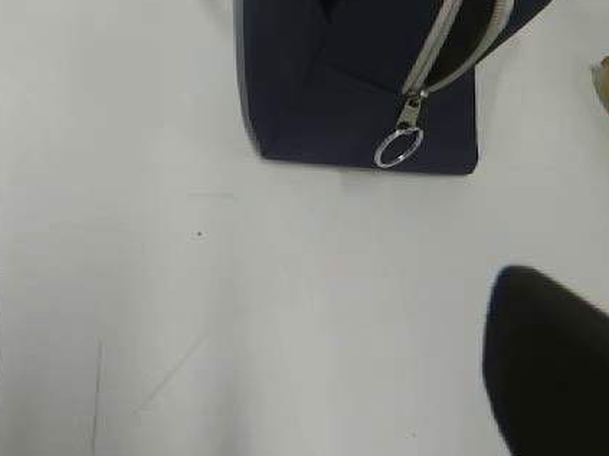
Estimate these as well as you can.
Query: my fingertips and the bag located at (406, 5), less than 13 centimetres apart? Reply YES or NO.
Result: NO
